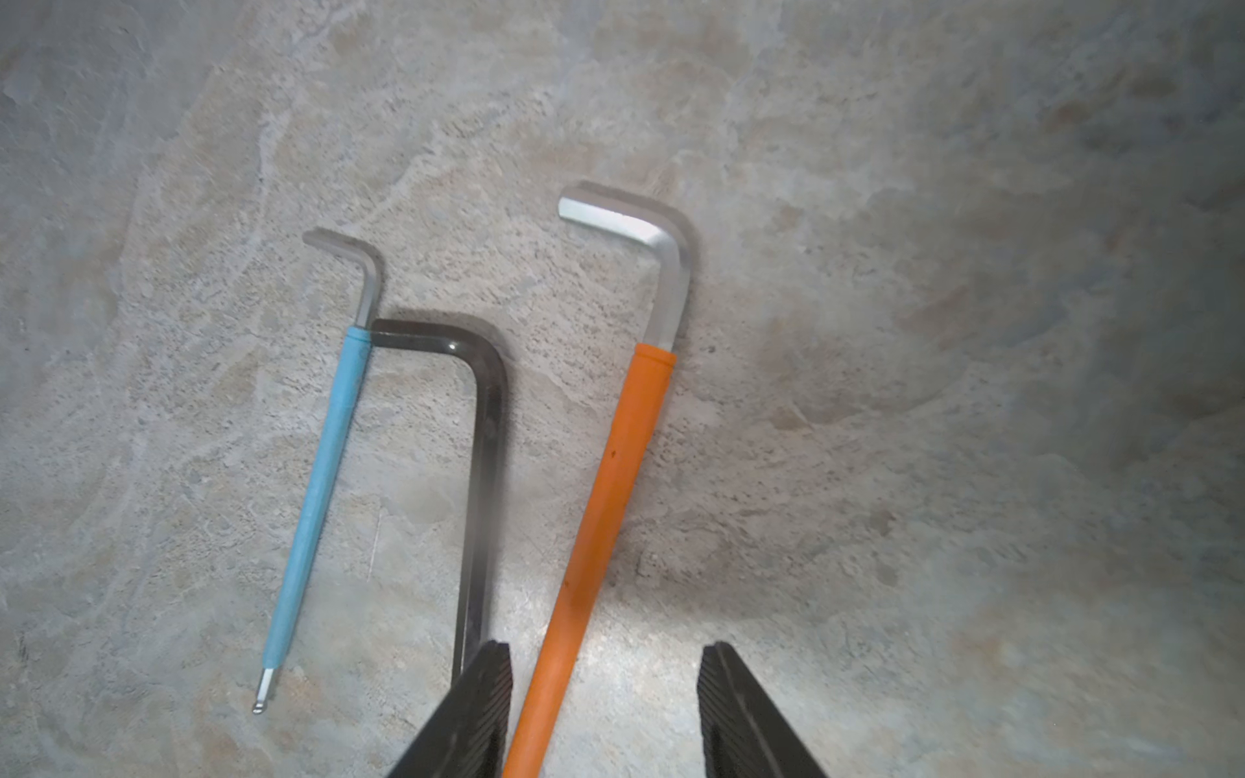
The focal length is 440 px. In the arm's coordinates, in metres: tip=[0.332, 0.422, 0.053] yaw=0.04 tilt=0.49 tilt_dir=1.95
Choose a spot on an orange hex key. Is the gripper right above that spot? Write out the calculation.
Orange hex key: at (616, 471)
Going straight down, the gripper lands at: (630, 590)
Gap right in the image ≈ -0.003 m
Gap up in the image ≈ 0.033 m
Image right, in the arm's axes = (cos(yaw), sin(yaw)) = (cos(0.04), sin(0.04)) = (0.999, 0.040)
Image up, in the arm's axes = (-sin(yaw), cos(yaw)) = (-0.040, 0.999)
Move = gap right × image right + gap up × image up = -0.003 × (0.999, 0.040) + 0.033 × (-0.040, 0.999) = (-0.004, 0.033) m
Target = tip + move = (0.332, 0.422) + (-0.004, 0.033) = (0.328, 0.455) m
Length of the move = √((-0.004)² + 0.033²) = 0.033 m
Lined up (within 0.02 m)? 0.033 ≥ 0.02, so no
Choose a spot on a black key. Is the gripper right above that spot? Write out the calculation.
Black key: at (486, 471)
Going straight down, the gripper lands at: (630, 590)
Gap right in the image ≈ -0.043 m
Gap up in the image ≈ 0.032 m
Image right, in the arm's axes = (cos(yaw), sin(yaw)) = (cos(0.04), sin(0.04)) = (0.999, 0.040)
Image up, in the arm's axes = (-sin(yaw), cos(yaw)) = (-0.040, 0.999)
Move = gap right × image right + gap up × image up = -0.043 × (0.999, 0.040) + 0.032 × (-0.040, 0.999) = (-0.044, 0.030) m
Target = tip + move = (0.332, 0.422) + (-0.044, 0.030) = (0.288, 0.452) m
Length of the move = √((-0.044)² + 0.030²) = 0.053 m
Lined up (within 0.02 m)? 0.053 ≥ 0.02, so no
